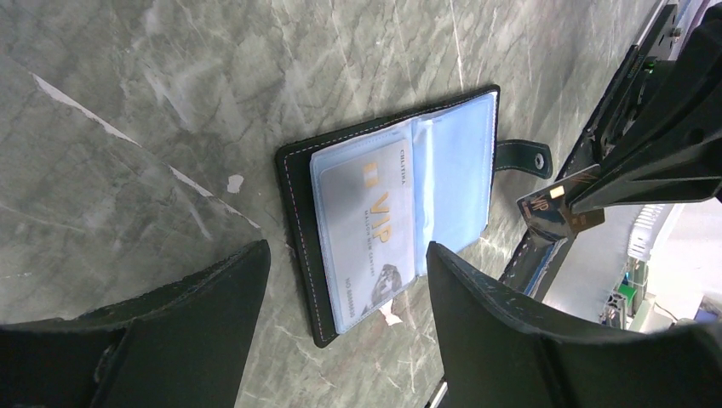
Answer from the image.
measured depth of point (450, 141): 20 centimetres.
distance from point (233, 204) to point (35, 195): 6 centimetres.
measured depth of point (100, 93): 10 centimetres.
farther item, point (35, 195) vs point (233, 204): Point (233, 204).
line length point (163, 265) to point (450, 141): 15 centimetres.
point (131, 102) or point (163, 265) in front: Point (131, 102).
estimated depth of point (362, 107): 17 centimetres.
